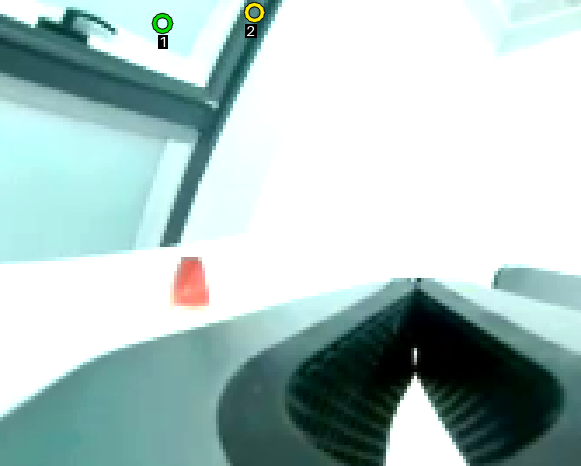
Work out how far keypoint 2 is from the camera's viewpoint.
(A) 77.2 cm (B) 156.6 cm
A
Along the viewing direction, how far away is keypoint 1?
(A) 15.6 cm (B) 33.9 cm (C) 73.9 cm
C
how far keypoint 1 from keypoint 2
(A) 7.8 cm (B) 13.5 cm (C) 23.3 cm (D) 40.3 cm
C
